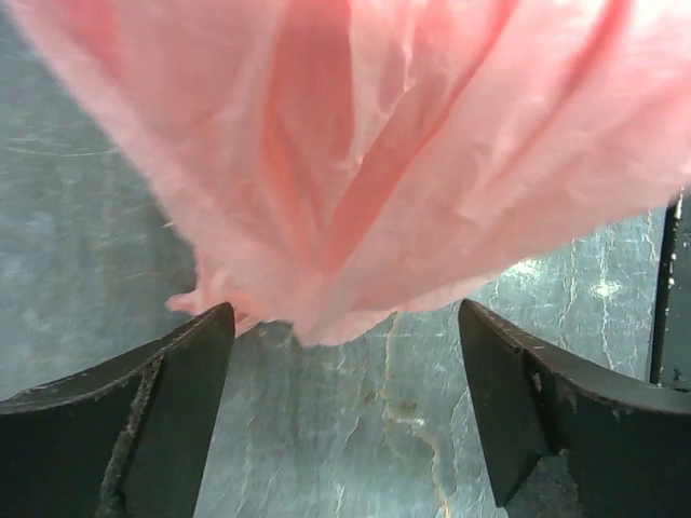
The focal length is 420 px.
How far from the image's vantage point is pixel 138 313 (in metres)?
0.245

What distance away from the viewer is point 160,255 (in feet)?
0.825

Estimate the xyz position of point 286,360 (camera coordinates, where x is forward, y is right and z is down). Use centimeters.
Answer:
(25.3, -3.9, 6.0)

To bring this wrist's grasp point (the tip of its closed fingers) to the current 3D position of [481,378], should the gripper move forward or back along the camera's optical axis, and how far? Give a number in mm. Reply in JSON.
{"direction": "back", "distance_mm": 23}

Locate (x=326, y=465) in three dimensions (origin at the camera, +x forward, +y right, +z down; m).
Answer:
(0.248, -0.015, 0.121)

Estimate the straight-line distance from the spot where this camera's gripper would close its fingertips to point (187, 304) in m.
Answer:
0.138

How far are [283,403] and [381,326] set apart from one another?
0.246 feet

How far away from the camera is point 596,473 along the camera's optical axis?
67 millimetres

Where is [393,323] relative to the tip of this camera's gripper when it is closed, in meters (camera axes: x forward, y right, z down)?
(0.118, 0.028, 0.021)

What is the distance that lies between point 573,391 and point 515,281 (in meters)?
0.221

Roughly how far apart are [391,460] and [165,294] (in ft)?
0.550

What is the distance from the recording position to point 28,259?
24.0cm

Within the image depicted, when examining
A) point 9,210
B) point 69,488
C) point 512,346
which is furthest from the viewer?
point 9,210

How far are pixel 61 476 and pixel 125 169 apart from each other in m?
0.232

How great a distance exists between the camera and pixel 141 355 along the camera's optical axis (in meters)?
0.097

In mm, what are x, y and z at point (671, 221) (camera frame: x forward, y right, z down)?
(311, 238, -29)

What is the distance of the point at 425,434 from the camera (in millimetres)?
260

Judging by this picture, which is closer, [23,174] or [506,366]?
[506,366]

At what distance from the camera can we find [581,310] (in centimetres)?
28.9

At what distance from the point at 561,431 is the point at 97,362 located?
9.60 inches

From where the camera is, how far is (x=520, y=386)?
96mm

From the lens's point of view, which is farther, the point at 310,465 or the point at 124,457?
the point at 310,465

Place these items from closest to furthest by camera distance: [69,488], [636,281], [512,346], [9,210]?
[69,488] → [512,346] → [9,210] → [636,281]

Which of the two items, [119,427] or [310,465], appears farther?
[310,465]

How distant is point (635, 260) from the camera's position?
0.302 m

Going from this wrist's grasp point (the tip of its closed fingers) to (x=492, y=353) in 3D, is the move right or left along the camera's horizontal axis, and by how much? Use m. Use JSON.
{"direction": "right", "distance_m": 0.040}
